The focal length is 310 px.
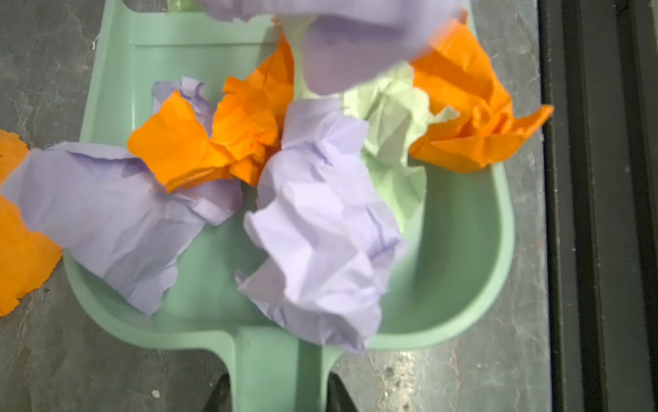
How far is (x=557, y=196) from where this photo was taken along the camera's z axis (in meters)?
0.18

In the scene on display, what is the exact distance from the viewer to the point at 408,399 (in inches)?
5.64

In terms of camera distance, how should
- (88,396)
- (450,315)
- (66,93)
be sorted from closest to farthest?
(450,315), (88,396), (66,93)

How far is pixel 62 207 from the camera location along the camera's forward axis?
7.5 cm

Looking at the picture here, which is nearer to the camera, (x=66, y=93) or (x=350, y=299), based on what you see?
(x=350, y=299)

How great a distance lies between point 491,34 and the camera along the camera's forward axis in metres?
0.19

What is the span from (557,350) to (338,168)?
141 mm

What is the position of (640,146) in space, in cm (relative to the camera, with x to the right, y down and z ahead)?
(15.8, -2.9, 18.9)

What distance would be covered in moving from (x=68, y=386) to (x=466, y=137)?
0.612 ft

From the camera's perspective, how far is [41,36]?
0.15 metres

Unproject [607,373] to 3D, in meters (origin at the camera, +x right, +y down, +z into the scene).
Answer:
(0.121, 0.070, 0.158)

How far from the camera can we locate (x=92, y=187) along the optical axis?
0.08 metres

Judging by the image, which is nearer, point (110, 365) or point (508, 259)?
point (508, 259)

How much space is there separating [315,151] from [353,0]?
3.8cm

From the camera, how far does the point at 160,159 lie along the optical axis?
0.09 metres

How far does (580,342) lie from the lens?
0.16 metres

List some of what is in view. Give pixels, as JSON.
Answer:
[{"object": "dustpan", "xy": [459, 265]}]

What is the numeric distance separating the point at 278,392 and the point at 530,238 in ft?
0.47
